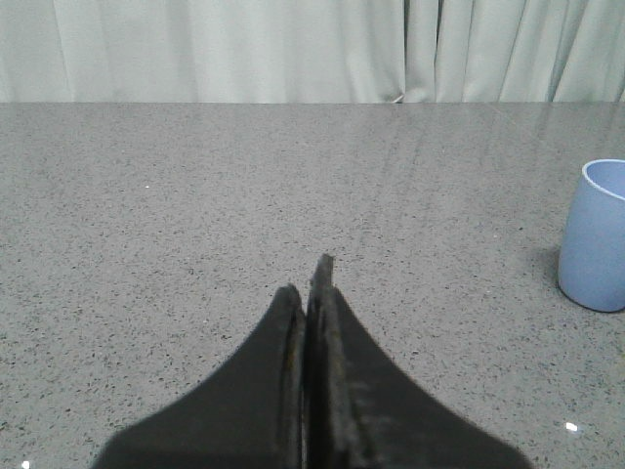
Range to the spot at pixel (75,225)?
45.7 cm
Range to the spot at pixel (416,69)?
79.3 cm
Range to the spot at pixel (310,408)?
9.2 cm
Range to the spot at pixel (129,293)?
38.1 cm
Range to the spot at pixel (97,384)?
30.8 cm
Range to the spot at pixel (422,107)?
80.4 cm
